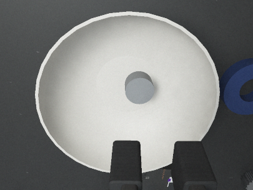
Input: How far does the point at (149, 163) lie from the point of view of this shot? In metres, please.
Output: 0.306m.
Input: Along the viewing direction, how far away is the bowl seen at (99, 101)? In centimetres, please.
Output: 31.6cm.
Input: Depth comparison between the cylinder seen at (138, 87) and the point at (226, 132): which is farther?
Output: The point at (226, 132).
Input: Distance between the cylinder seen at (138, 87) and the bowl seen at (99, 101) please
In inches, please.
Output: 2.4in.
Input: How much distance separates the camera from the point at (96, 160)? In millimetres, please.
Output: 305mm.
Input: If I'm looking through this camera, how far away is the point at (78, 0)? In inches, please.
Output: 10.4in.
